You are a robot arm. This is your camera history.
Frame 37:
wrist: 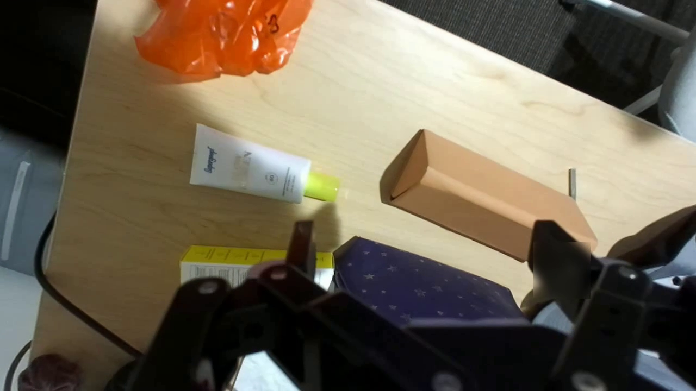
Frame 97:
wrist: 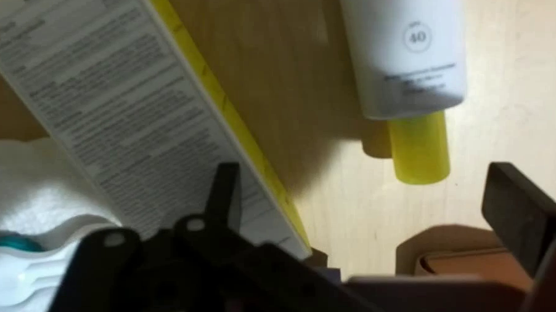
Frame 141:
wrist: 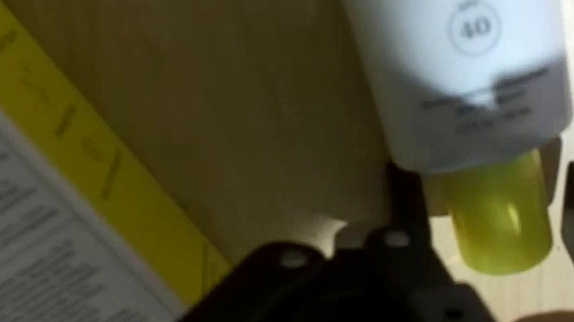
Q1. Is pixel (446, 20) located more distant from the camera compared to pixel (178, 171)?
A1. No

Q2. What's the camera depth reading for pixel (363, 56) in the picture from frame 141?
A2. 13.9cm

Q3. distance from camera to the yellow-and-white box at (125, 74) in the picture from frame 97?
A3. 13.5cm

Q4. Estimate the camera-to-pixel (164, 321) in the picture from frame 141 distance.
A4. 13.2cm

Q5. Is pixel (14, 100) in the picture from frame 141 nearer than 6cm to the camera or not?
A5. No

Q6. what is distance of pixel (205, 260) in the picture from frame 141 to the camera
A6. 15.4cm

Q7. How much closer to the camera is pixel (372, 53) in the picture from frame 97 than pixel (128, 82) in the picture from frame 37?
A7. 16.3cm

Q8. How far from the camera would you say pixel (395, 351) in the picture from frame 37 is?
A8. 7.8cm

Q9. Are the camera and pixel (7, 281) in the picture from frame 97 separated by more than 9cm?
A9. Yes

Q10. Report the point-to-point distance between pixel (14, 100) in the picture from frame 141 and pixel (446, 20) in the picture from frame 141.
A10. 7.6cm

